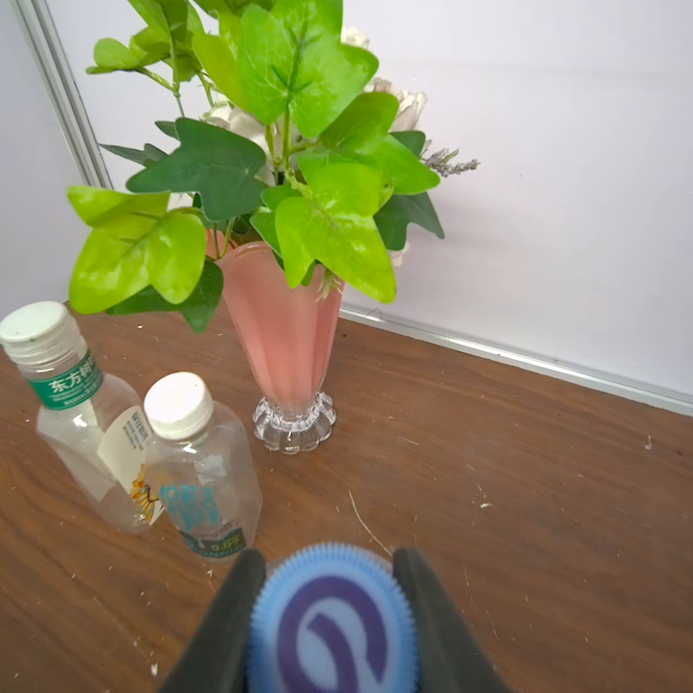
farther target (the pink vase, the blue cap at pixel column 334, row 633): The pink vase
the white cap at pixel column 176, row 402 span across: 41mm
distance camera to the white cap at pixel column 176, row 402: 255mm
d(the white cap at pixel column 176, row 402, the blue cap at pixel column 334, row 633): 204mm
